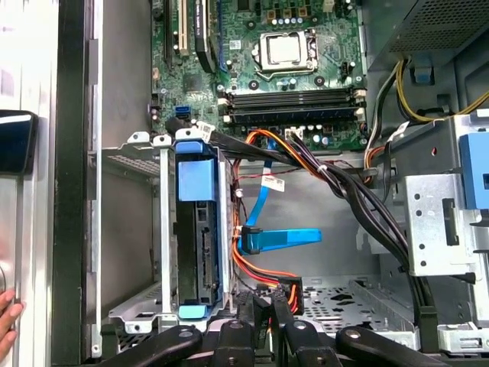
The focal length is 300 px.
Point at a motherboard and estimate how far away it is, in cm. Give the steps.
Location: (241, 65)
Opposite edges: (152, 75), (363, 75)
Apparent size = 363 - 152 = 211 px
True size ~ 24.2 cm
Depth = focal length * true size / apparent size = 300 * 24.2 / 211 = 34.4 cm
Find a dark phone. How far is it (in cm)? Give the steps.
Location: (17, 124)
Opposite edges: (19, 111), (19, 175)
Apparent size = 175 - 111 = 64 px
True size ~ 8.0 cm
Depth = focal length * true size / apparent size = 300 * 8.0 / 64 = 37.5 cm
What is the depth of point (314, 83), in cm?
34.2
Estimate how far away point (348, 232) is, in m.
0.34
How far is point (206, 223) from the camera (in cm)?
20.0
